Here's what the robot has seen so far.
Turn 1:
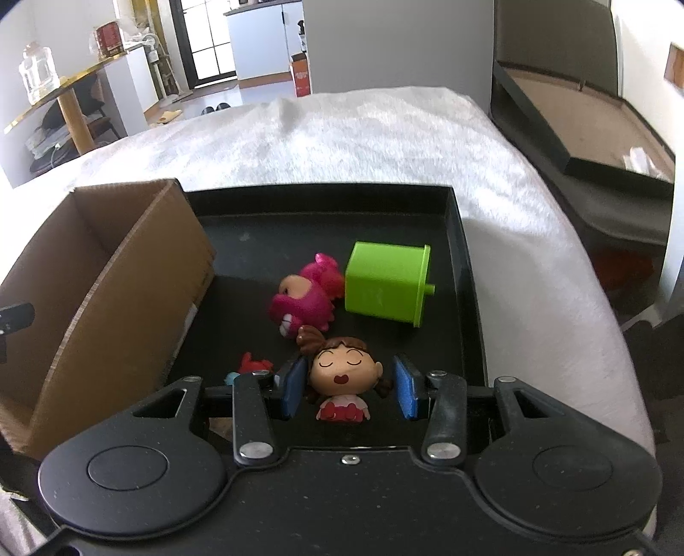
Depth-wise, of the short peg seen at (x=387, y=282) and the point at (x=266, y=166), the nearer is the short peg seen at (x=387, y=282).
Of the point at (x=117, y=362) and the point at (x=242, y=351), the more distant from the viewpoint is the point at (x=242, y=351).
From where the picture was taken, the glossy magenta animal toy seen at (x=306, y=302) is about 19.7 centimeters away.
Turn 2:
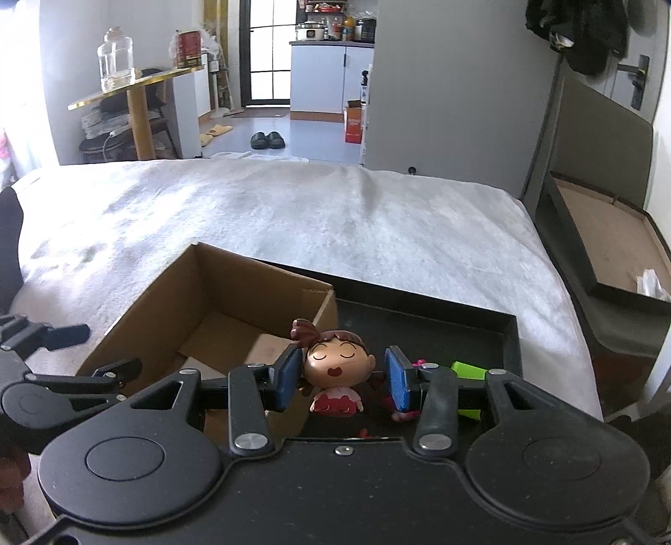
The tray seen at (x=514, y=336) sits 30.7 centimeters from the camera.
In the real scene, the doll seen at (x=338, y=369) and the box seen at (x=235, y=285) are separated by 20.4 centimeters, point to point.
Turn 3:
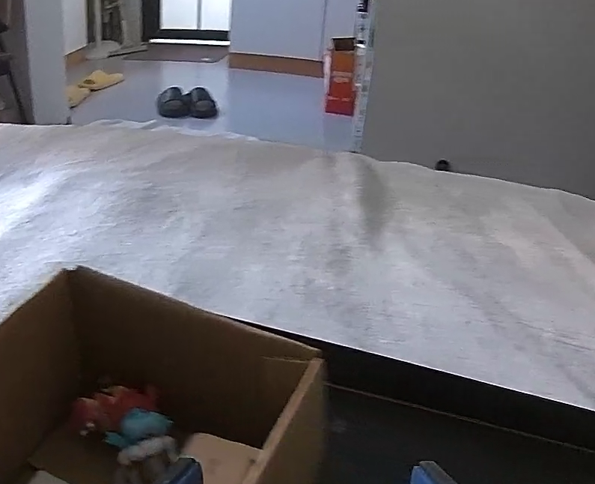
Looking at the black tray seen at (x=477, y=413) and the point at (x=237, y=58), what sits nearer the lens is the black tray seen at (x=477, y=413).
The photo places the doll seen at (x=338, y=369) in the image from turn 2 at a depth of 11.9 centimeters.
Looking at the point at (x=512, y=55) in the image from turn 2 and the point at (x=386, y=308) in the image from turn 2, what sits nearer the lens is the point at (x=386, y=308) in the image from turn 2.
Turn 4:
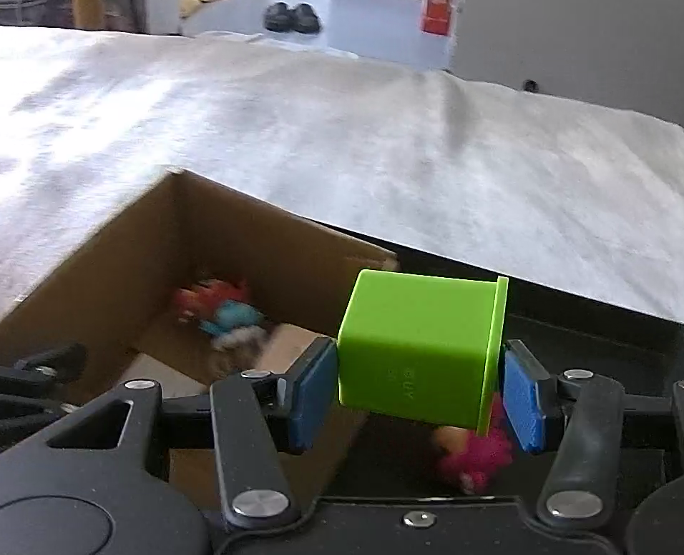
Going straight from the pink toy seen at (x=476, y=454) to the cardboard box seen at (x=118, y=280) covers 22.3 centimeters.
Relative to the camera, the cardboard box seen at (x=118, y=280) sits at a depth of 29.7 centimeters.
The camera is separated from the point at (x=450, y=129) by 58.0 centimeters.
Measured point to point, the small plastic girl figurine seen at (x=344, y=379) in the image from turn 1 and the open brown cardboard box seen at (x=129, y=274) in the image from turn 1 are 13.5 centimeters apart.
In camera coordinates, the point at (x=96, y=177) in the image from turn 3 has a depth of 63.9 centimeters.
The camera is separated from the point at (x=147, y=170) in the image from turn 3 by 66.0 centimeters.
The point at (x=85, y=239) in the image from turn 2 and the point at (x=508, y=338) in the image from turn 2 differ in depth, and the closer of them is the point at (x=508, y=338) in the image from turn 2.
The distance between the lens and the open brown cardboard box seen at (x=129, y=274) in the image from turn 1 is 15.1 centimeters.
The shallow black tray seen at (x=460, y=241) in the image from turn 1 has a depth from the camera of 22.9 centimeters.
